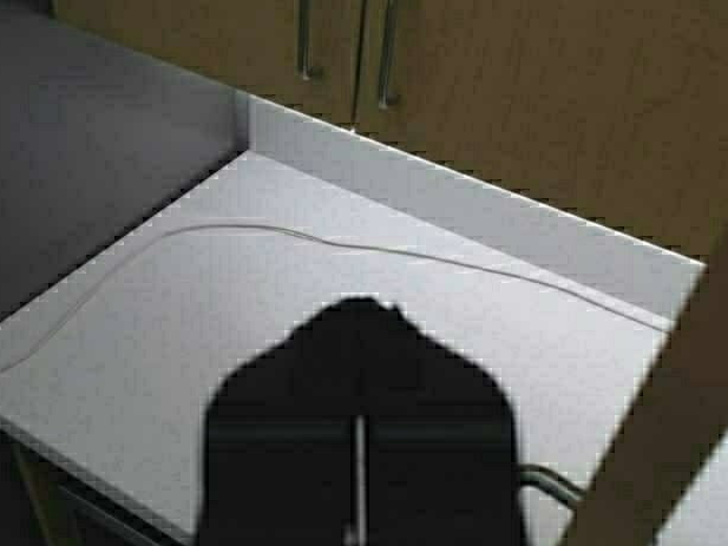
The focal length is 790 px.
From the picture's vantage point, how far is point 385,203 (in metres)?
1.133

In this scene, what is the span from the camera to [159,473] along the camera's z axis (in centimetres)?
75.9

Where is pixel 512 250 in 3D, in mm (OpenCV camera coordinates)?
(199, -30, 1046)

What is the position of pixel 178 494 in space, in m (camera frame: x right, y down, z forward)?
(-0.175, 0.211, 0.741)

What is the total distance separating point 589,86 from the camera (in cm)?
56.0

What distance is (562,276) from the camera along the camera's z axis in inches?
40.79

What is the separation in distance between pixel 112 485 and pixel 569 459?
0.453m

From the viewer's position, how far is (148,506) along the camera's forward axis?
73.4 centimetres

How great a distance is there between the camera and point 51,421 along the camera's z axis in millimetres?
806

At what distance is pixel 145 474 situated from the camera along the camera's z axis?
0.758 metres

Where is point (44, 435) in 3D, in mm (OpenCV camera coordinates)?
(-323, 165, 794)

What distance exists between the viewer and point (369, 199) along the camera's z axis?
114.2 cm

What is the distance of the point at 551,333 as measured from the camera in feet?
3.093
